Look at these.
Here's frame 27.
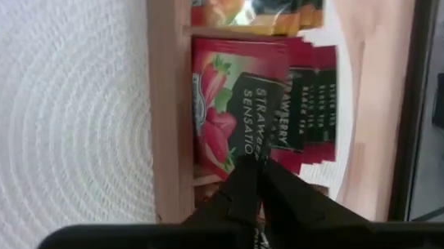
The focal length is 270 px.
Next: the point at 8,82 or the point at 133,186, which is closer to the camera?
point at 8,82

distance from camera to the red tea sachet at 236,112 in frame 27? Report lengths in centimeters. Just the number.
12.3

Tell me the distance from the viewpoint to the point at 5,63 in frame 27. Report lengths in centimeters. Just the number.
13.2

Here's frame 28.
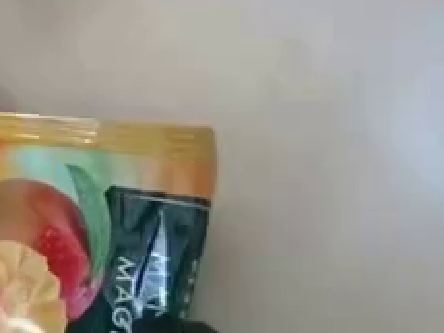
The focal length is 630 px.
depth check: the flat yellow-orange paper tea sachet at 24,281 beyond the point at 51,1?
no

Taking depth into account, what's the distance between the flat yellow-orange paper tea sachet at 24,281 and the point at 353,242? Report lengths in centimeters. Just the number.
5.8

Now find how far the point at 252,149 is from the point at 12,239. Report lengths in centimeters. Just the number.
4.7

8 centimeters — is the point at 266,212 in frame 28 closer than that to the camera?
no

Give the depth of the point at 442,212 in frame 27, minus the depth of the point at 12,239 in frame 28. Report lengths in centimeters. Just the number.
235.7

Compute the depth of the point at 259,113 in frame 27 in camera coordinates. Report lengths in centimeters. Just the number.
11.7

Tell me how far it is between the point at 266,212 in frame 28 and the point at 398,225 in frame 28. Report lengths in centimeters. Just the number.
2.2

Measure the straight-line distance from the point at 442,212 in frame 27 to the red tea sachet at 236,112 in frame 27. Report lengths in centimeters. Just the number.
326.9

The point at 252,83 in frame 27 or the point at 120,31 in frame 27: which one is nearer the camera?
point at 252,83 in frame 27

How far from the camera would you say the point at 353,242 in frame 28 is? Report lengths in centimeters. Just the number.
11.0

